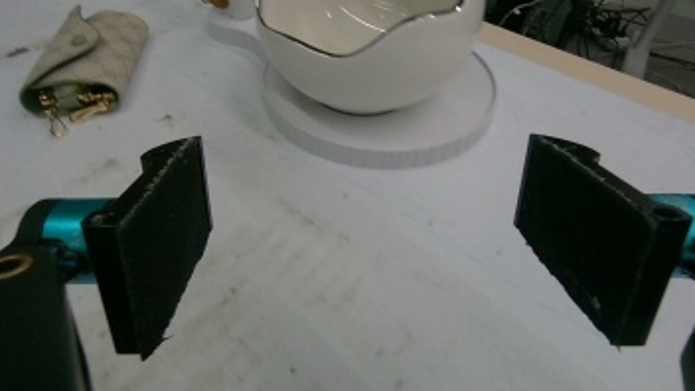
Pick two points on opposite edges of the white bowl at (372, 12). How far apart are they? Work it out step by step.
Physical size ≈ 12.1 cm
Opposite edges: (259, 31), (476, 31)
Size in pixels = 476 − 259 = 217 px
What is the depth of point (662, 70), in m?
1.510
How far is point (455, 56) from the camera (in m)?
0.235
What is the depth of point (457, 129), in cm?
27.0
